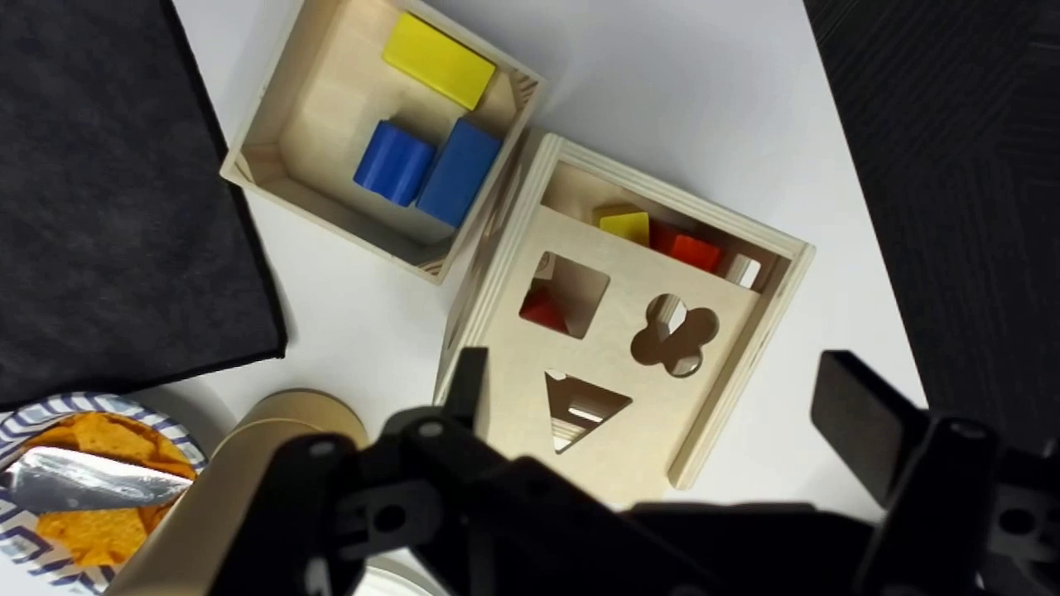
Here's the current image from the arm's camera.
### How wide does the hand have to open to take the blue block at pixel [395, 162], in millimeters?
36

